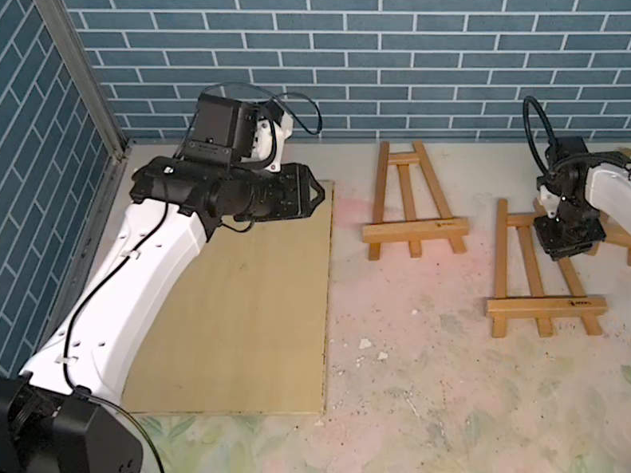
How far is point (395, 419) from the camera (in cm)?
87.7
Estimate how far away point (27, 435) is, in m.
0.436
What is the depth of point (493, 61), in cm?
111.3
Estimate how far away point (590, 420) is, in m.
0.876
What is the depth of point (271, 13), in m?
1.036
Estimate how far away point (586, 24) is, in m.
1.053
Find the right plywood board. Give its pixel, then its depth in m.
(243, 329), 0.940 m
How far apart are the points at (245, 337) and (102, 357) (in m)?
0.503
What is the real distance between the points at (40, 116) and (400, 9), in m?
0.638
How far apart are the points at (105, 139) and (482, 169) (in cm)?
79.8
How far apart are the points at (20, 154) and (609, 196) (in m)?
0.886
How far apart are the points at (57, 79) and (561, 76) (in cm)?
93.7
